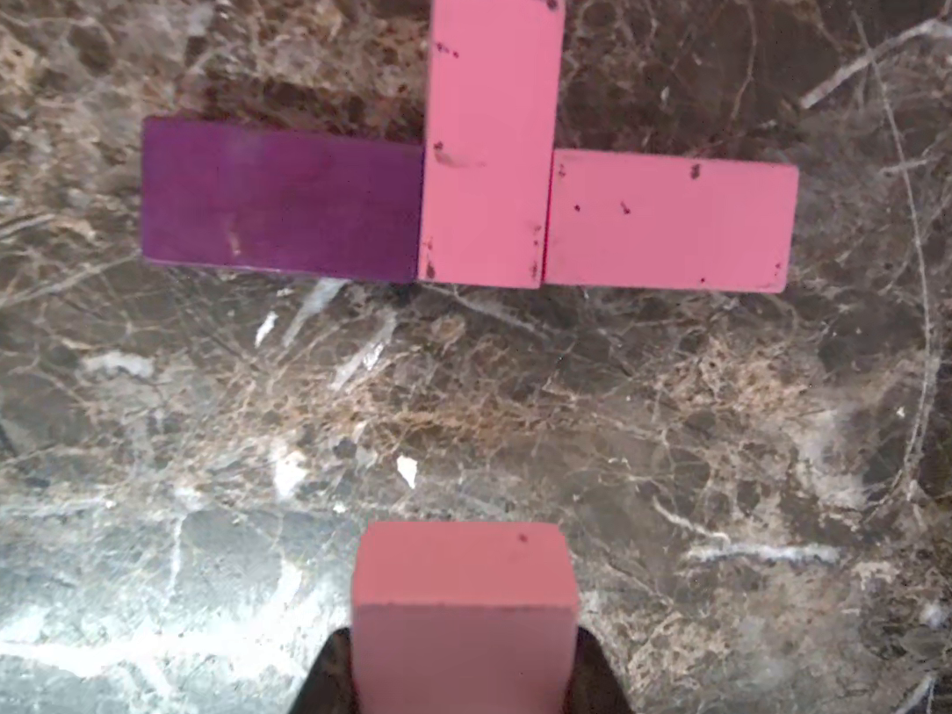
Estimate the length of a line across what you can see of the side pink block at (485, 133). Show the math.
Actual size ≈ 2.9 cm
Endpoints: (426, 129), (552, 139)
Apparent size = √((552 - 426)² + (139 - 129)²) = 126 px
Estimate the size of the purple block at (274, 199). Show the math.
Actual size ≈ 5.9 cm
Endpoints: (142, 188), (418, 211)
Apparent size = √((418 - 142)² + (211 - 188)²) = 277 px
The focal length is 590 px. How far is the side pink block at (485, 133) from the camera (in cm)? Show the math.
Depth = focal length · actual size / apparent size = 590 · 2.9 / 126 = 13.6 cm
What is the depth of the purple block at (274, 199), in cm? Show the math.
Depth = focal length · actual size / apparent size = 590 · 5.9 / 277 = 12.6 cm
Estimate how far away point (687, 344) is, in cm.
16.1
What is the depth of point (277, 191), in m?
0.129
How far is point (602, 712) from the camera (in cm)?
7.4
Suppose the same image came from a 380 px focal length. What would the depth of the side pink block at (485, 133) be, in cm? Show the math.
Depth = focal length · actual size / apparent size = 380 · 2.9 / 126 = 8.7 cm
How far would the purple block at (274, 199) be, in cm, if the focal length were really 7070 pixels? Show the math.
Depth = focal length · actual size / apparent size = 7070 · 5.9 / 277 = 150.6 cm
